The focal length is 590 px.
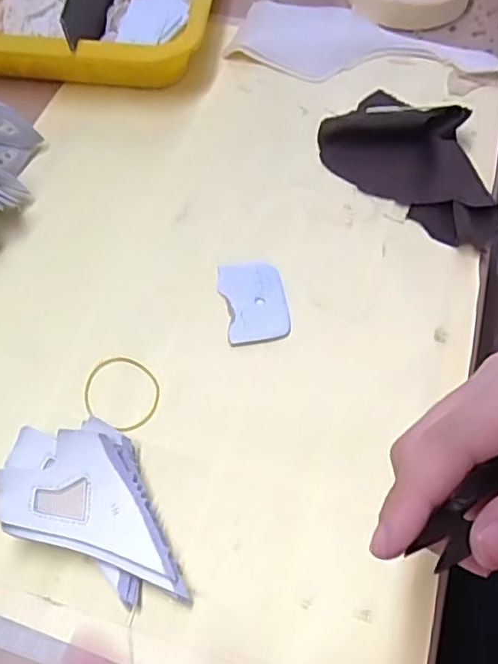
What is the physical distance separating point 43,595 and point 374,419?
17.8cm

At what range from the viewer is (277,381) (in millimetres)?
321

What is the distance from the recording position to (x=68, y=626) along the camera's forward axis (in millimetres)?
258

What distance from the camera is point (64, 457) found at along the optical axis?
0.273 metres

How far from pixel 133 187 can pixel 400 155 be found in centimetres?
17.8

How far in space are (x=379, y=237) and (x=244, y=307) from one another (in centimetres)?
9.8

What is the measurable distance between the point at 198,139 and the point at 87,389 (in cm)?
19.0

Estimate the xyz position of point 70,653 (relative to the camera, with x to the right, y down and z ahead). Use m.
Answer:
(-0.076, 0.137, 0.253)

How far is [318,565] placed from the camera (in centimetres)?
27.5

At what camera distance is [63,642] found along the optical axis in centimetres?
25.5

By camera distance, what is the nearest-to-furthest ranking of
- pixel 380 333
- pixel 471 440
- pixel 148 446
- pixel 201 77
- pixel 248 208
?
pixel 471 440 → pixel 148 446 → pixel 380 333 → pixel 248 208 → pixel 201 77

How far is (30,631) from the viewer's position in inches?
10.11

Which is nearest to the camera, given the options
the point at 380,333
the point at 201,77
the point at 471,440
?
the point at 471,440

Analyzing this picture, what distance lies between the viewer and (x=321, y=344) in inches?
13.10

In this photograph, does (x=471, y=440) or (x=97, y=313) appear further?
(x=97, y=313)

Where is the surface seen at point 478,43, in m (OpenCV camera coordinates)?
(0.178, -0.224, 0.469)

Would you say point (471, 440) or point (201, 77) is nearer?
point (471, 440)

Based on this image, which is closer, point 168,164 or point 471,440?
point 471,440

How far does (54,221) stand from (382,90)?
0.254m

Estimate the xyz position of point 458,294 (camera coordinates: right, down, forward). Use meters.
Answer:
(0.118, -0.022, 0.345)

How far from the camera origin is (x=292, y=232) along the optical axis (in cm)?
37.3

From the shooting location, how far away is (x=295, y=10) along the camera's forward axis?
482 mm

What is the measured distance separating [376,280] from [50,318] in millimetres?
191
